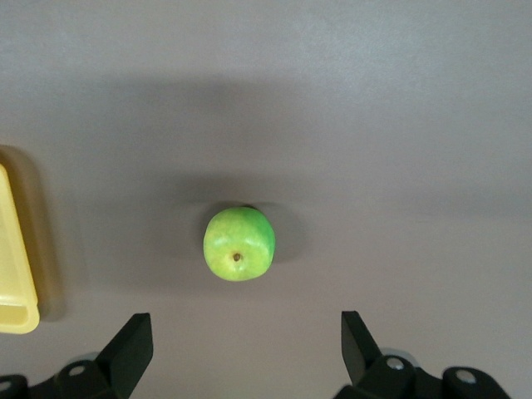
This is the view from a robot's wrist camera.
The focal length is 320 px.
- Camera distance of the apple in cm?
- 32.8 cm
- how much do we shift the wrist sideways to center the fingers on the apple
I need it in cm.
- 1.7 cm left
